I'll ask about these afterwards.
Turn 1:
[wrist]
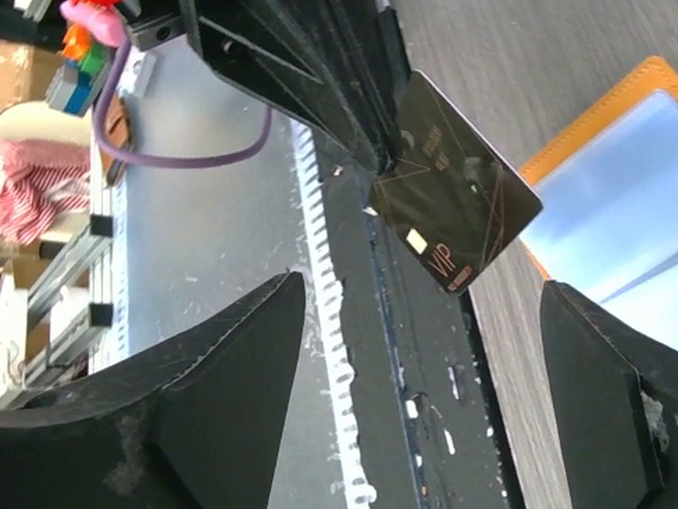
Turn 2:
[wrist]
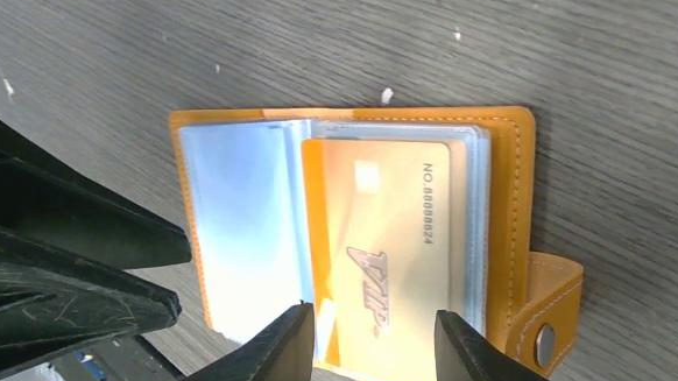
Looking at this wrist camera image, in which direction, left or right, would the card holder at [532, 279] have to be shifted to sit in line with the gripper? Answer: left
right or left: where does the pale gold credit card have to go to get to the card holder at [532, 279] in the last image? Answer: right
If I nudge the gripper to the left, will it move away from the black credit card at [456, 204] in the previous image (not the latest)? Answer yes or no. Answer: yes
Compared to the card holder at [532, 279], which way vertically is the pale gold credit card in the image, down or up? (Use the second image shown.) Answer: up
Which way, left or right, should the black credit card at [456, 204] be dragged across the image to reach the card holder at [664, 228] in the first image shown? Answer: right
